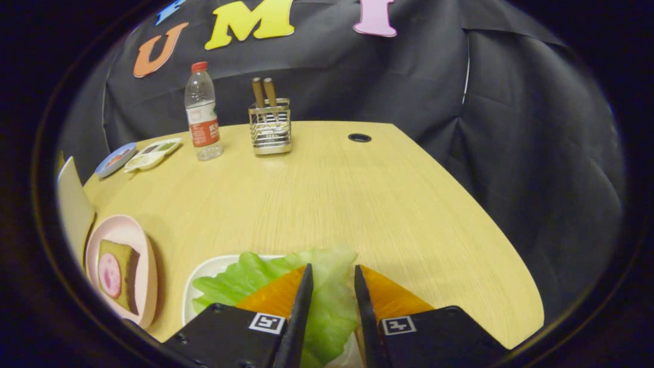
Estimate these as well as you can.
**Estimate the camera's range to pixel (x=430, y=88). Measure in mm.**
Pixel (x=430, y=88) is at a depth of 593 millimeters.

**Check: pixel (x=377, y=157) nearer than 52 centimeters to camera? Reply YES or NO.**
YES

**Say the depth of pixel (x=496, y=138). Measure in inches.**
Pixel (x=496, y=138) has a depth from the camera of 17.5 inches.

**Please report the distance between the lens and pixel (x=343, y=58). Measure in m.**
The distance between the lens and pixel (x=343, y=58) is 0.547 meters.

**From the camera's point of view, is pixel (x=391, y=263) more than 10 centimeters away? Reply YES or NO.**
YES

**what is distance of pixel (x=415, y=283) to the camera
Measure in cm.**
From the lens, pixel (x=415, y=283) is about 15.0 centimeters away.

